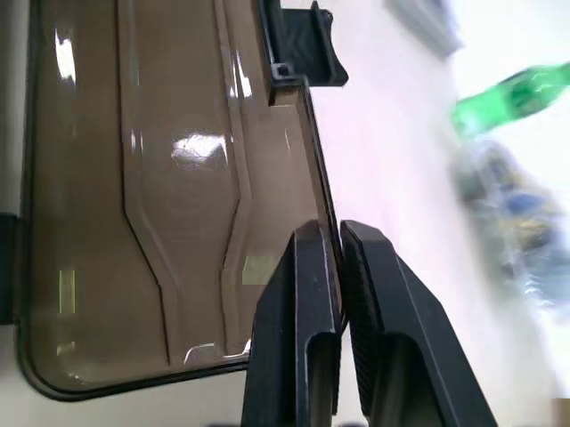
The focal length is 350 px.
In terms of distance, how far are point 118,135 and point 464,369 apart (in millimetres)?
115

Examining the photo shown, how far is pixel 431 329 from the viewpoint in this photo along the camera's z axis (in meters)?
0.061

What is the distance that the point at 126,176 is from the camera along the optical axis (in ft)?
0.365

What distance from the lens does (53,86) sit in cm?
11.1

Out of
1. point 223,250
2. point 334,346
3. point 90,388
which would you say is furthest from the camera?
point 223,250

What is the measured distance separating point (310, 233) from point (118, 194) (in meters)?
0.063

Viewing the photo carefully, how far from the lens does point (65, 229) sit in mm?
101

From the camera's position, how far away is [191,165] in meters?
0.121

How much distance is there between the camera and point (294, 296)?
0.067 metres

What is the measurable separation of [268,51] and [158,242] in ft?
0.236

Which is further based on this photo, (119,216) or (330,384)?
(119,216)

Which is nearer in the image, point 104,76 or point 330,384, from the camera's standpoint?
point 330,384

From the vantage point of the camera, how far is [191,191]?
0.117m

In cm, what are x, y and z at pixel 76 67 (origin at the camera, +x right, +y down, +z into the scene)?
(-6.9, -4.9, 11.7)

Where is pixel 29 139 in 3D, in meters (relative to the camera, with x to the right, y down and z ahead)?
(-0.074, -0.022, 0.103)

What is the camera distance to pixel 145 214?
0.356 feet

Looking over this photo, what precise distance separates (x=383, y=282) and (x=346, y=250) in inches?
0.57

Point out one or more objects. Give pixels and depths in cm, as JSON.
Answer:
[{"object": "lid", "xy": [160, 177], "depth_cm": 11.5}]
